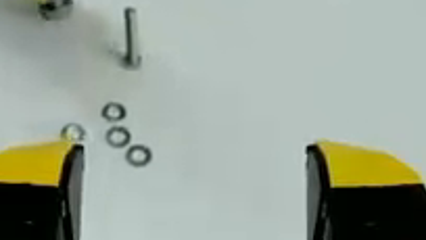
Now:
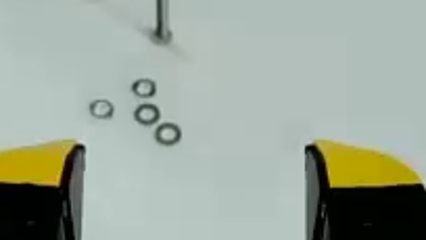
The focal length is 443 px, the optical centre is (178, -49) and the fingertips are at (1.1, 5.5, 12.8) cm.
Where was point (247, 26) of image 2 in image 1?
[217, 49]
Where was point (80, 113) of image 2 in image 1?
[54, 136]
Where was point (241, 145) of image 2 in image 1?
[214, 165]
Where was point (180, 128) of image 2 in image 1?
[151, 150]
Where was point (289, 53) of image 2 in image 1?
[260, 75]
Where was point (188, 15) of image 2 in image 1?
[160, 39]
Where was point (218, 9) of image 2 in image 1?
[188, 34]
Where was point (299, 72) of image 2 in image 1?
[271, 93]
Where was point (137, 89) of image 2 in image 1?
[107, 113]
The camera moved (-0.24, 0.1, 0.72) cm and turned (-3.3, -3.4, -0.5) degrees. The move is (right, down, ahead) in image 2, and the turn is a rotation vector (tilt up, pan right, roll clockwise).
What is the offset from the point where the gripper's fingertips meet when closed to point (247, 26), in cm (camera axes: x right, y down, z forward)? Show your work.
Same point in image 1: (217, 49)
Lens distortion: small
With the camera's turn undone = (217, 49) rotated by (3.3, 3.4, 0.5) degrees = (242, 24)
Disparity in x = 242 − 247 = -5 px, too small to triangulate
Depth ≈ 37.7 cm
Right of the camera = (x − centre x) × depth ÷ focal length = (247 − 178) × 37.7 ÷ 443 = 5.9 cm
Down from the camera = (y − centre y) × depth ÷ focal length = (26 − (-49)) × 37.7 ÷ 443 = 6.4 cm
Offset = (right, down, depth) − fingertips = (5.9, 6.4, 37.7) − (1.1, 5.5, 12.8) = (4.8, 0.9, 24.9) cm
Is that point where the fingertips would close? no
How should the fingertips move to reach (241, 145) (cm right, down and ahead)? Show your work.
Same point in image 1: (214, 165)
Lens distortion: too large to triangulate
Depth ≈ 28.1 cm
Right of the camera ≈ 4.3 cm
Down from the camera ≈ 13.3 cm
Offset = (right, down, depth) − fingertips = (4.3, 13.3, 28.1) − (1.1, 5.5, 12.8) = (3.2, 7.8, 15.3) cm
Is that point where the fingertips would close? no
